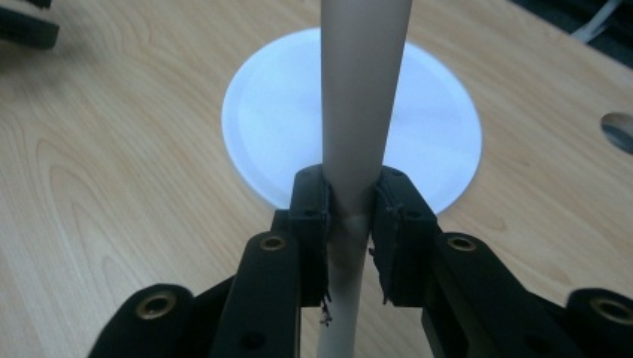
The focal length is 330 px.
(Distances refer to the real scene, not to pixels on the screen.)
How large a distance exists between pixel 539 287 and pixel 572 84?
21.3 cm

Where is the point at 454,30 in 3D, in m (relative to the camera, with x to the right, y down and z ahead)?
(0.147, -0.157, 0.342)

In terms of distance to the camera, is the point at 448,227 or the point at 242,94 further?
the point at 242,94

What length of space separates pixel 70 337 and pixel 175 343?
0.19 meters

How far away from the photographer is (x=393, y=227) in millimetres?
77

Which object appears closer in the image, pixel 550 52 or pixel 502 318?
pixel 502 318

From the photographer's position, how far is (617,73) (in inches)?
12.60

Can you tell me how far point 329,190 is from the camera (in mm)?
90

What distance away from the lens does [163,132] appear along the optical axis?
25.9 cm

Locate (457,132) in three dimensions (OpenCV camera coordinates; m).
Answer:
(0.115, -0.038, 0.262)

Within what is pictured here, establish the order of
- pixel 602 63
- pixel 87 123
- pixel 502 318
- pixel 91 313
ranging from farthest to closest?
pixel 602 63 → pixel 87 123 → pixel 91 313 → pixel 502 318

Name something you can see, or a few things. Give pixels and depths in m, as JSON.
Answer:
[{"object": "utensil", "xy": [362, 96], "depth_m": 0.070}]

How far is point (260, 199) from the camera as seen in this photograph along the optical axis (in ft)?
0.77

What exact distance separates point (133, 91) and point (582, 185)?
378 millimetres

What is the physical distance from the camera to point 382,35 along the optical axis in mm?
62

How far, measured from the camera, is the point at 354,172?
0.08m

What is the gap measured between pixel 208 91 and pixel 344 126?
0.24m

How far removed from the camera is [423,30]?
339 millimetres
